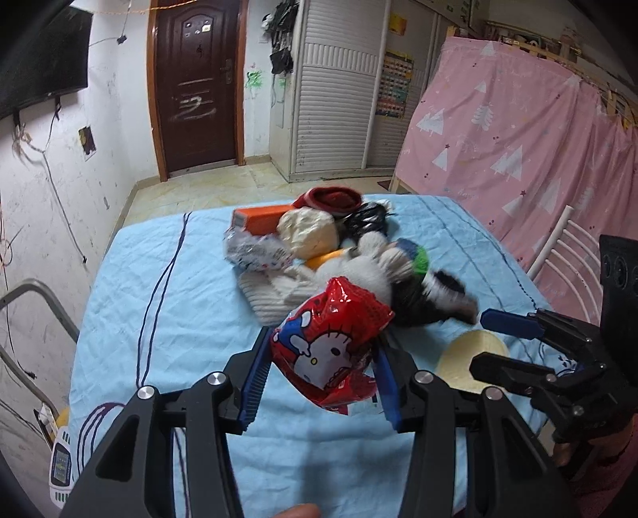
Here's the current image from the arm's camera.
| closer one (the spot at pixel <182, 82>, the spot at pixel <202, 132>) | The spot at pixel <182, 82>. |
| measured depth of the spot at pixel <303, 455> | 0.12m. |
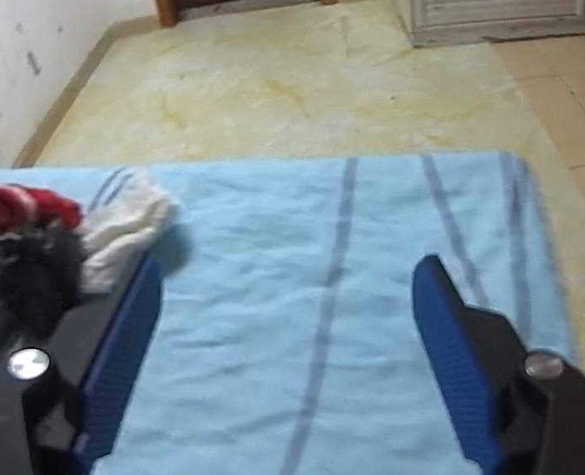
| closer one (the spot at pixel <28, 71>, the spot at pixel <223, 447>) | The spot at pixel <223, 447>. |
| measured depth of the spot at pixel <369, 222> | 0.28m. |
